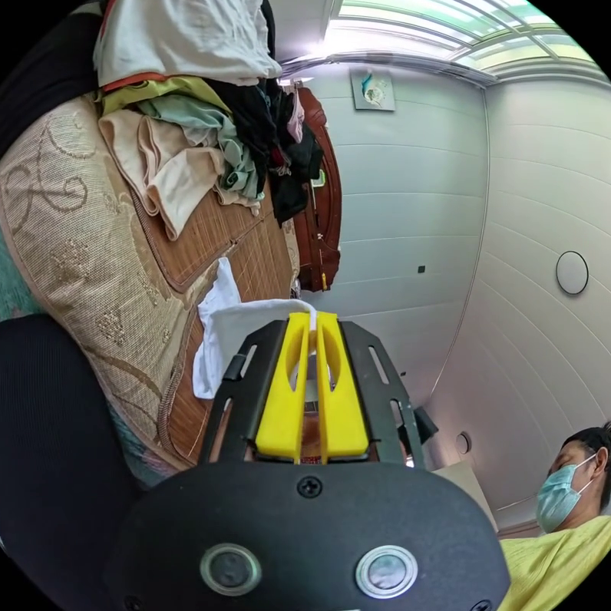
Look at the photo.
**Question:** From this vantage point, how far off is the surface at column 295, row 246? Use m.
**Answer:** 2.385 metres

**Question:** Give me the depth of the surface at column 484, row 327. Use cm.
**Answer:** 272.9 centimetres

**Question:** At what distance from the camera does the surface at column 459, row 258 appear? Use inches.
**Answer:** 110.2 inches

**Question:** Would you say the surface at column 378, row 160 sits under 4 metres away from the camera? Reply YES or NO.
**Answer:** YES

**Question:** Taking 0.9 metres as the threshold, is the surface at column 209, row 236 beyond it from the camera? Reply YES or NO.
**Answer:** NO

